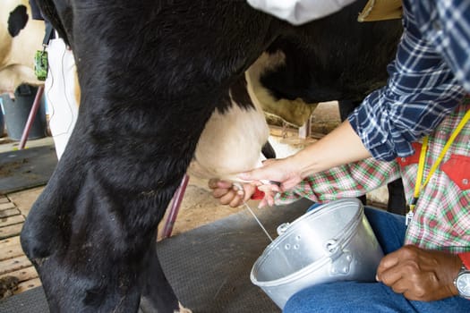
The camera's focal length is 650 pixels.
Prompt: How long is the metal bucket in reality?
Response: about 0.27 meters

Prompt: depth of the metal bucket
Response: about 1.44 meters

